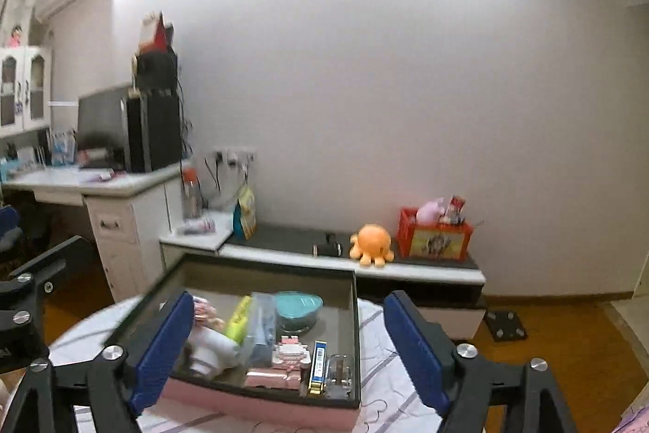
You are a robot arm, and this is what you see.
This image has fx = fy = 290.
1. Judging from the image, how far is the orange plush at (371, 243) from the red box at (435, 241)? In centimetres, please. Answer in JSON.
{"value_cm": 31.7}
2. Does a 10 centimeters opening suffice to grasp the orange plush across its width? Answer in JSON.
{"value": false}
3. Quick one: depth of the red box? In centimetres, please. Answer in JSON.
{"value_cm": 114.4}
